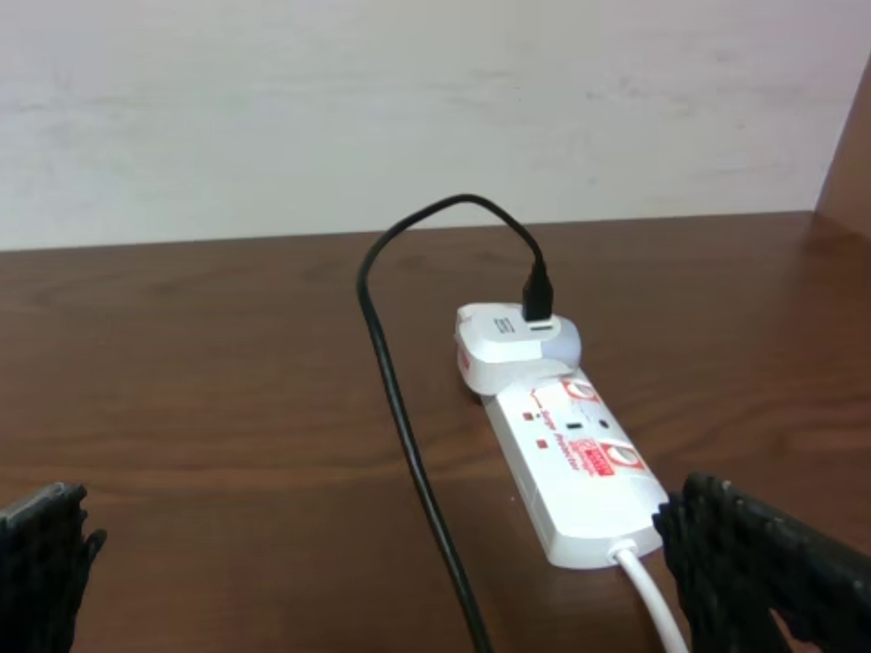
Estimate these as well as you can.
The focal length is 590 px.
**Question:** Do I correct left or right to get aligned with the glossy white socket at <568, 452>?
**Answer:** In the photo, the glossy white socket at <568, 452> is found to the right of the gripper.

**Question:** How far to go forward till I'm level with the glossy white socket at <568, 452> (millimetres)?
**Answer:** Counting only the direction the gripper points, the glossy white socket at <568, 452> is ahead of the jaw tips by 176 millimetres.

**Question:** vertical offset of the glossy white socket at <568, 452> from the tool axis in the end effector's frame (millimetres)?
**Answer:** The gripper's vertical error to the glossy white socket at <568, 452>, expressed in its own frame, is 114 millimetres down.

